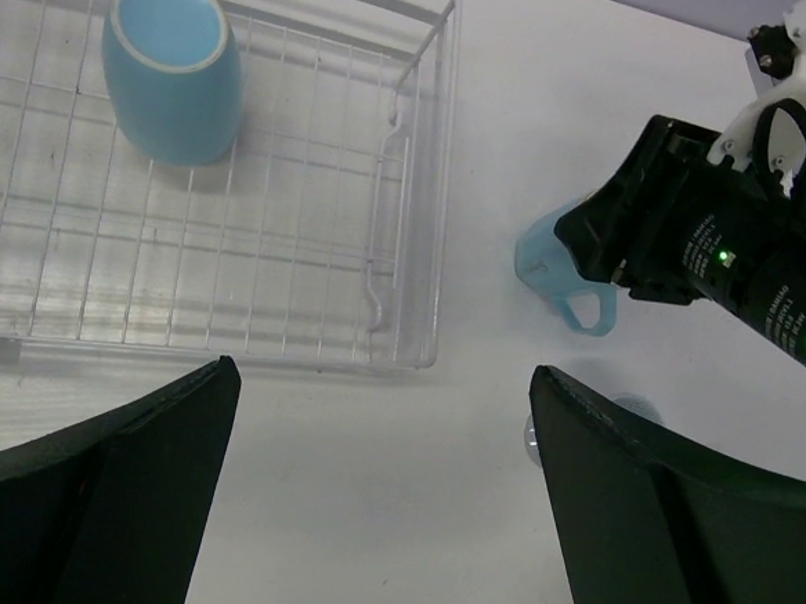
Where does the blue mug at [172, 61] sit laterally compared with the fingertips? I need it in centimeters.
11.8 left

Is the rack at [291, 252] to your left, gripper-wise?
yes

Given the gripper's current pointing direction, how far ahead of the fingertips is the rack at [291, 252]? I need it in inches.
9.3

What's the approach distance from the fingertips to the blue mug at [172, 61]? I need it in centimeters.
19.6

